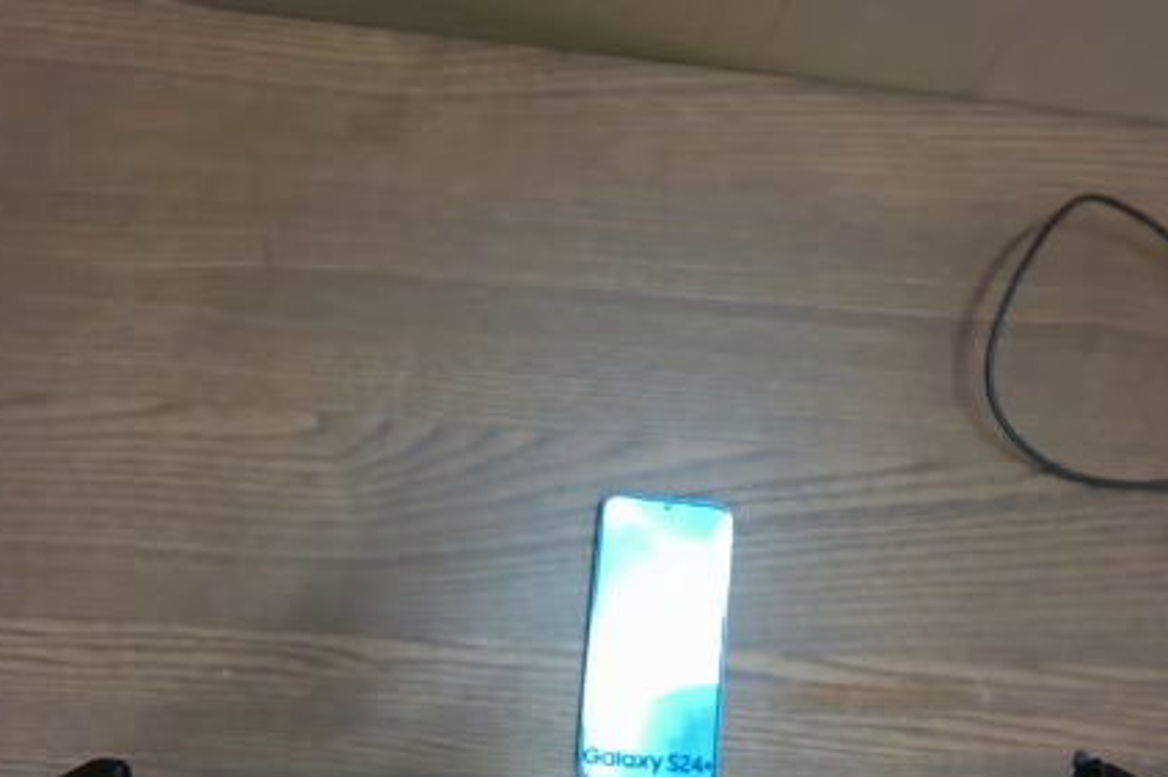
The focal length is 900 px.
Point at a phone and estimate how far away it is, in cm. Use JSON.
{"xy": [659, 615], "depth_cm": 49.6}
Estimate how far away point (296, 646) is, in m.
0.476
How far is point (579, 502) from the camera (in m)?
0.511
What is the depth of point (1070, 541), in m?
0.545
